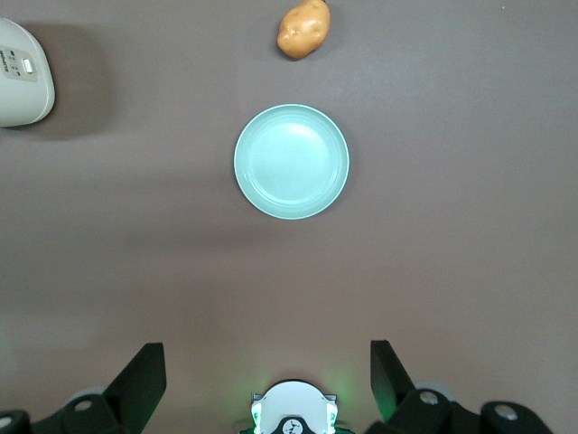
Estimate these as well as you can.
Operator: Grasp planning: width of the mint-green plate (centimetres)? Return JSON.
Robot: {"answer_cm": 19.8}
Operator: Say how far the mint-green plate at (292, 157) is from the button at (27, 63). (Unit: centimetres) Return JSON.
Robot: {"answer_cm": 43.2}
